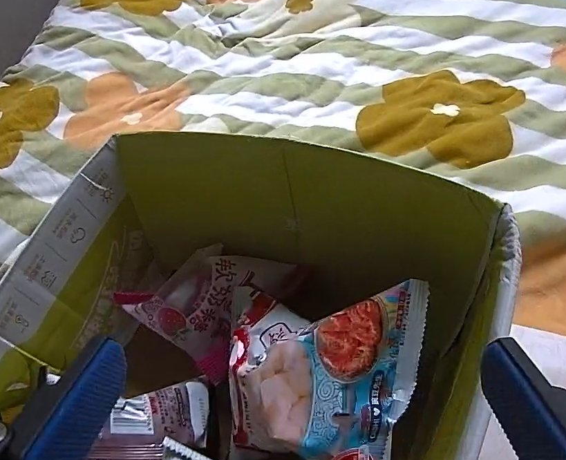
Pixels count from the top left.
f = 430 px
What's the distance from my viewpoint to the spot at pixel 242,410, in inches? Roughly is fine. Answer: 8 in.
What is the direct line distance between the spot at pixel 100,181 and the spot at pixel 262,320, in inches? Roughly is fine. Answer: 6 in.
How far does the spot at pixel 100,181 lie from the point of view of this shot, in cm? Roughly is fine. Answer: 27 cm.
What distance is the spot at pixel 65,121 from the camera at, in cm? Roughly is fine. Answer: 75 cm.
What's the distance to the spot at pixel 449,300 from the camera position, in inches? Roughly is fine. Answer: 9 in.
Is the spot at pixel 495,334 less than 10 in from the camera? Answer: Yes.
